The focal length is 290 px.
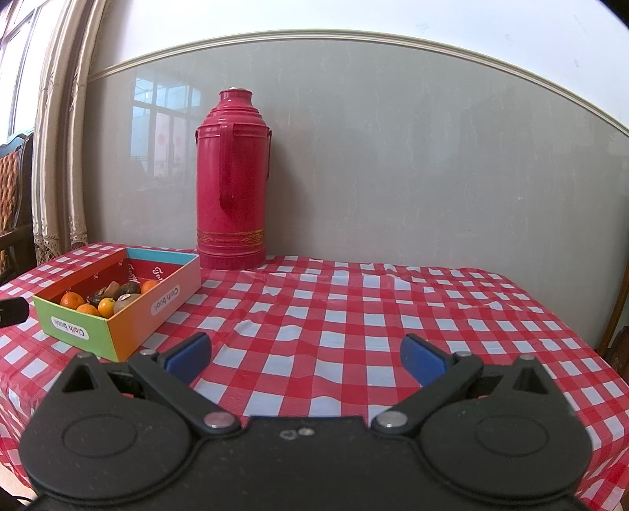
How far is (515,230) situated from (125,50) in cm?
123.7

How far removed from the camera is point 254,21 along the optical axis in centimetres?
54.0

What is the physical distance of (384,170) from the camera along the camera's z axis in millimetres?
618

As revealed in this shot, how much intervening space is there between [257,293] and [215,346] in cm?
16.2

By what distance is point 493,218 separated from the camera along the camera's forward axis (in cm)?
61.1

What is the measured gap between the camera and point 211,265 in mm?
561

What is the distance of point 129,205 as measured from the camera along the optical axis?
0.720 meters

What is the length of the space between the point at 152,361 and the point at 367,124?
647mm

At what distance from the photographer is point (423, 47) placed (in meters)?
0.507

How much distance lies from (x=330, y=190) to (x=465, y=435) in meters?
0.637

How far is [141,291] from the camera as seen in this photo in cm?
39.0

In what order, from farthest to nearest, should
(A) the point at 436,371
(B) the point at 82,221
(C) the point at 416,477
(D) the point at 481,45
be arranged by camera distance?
(B) the point at 82,221, (D) the point at 481,45, (A) the point at 436,371, (C) the point at 416,477

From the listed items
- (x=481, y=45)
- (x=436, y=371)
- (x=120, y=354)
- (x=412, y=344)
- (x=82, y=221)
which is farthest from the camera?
(x=82, y=221)

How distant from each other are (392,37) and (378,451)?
0.762m

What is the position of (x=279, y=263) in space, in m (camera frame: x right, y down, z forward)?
(-0.057, -0.006, 0.627)

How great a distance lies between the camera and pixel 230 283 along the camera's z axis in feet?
1.679

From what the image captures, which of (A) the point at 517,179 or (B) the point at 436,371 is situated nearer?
(B) the point at 436,371

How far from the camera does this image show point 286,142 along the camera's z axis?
2.055 feet

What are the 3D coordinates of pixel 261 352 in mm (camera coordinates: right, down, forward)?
(-52, 99, 325)

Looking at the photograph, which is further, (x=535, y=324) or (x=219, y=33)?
(x=219, y=33)

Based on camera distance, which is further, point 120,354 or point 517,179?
point 517,179

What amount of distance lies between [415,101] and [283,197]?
38.8 centimetres

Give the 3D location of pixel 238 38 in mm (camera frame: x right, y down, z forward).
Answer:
(-168, -565, 548)
